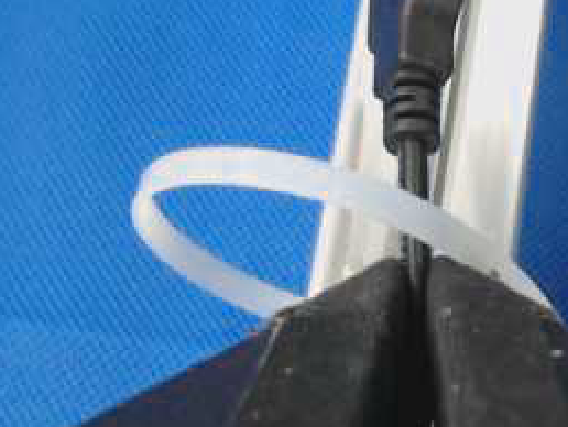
Looking through the camera, point <456, 174> is about 21.9cm away.
In this photo, of point <164, 146> and point <507, 318>, the one closer to the camera is point <507, 318>.
Comparing point <337, 47> with point <357, 340>, the object at greater depth is point <337, 47>.
From the lens, point <478, 3> is about 23.2cm away.
